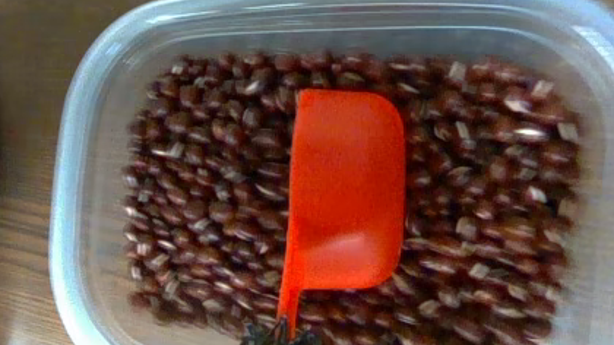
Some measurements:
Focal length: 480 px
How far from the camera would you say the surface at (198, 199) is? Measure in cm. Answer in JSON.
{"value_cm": 15.5}
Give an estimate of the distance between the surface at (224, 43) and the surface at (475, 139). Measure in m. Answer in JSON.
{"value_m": 0.079}
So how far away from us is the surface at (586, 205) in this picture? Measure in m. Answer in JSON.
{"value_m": 0.118}
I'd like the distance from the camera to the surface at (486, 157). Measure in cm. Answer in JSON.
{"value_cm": 13.2}
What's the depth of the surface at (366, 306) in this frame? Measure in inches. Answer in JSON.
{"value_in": 5.7}
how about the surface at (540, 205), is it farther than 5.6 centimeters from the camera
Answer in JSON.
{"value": true}
